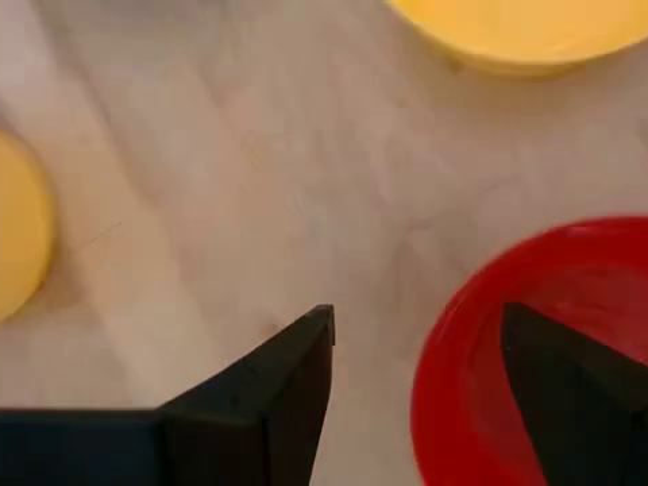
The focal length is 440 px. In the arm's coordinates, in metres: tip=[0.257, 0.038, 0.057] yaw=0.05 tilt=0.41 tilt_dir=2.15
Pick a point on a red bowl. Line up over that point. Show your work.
Red bowl: pixel (613, 311)
Going straight down, the gripper lands at: (433, 291)
Gap right in the picture ≈ 0.061 m
Gap up in the picture ≈ -0.003 m
Picture right, in the arm's axes = (cos(yaw), sin(yaw)) = (cos(0.05), sin(0.05)) = (0.999, 0.050)
Picture up, in the arm's axes = (-sin(yaw), cos(yaw)) = (-0.050, 0.999)
Move = gap right × picture right + gap up × picture up = 0.061 × (0.999, 0.050) + (-0.003) × (-0.050, 0.999) = (0.061, 0.000) m
Goal = tip + move = (0.257, 0.038) + (0.061, 0.000) = (0.318, 0.038) m
Distance to move = √(0.061² + 0.000²) = 0.061 m
Lined up before moving (within 0.02 m)? 0.061 ≥ 0.02, so no
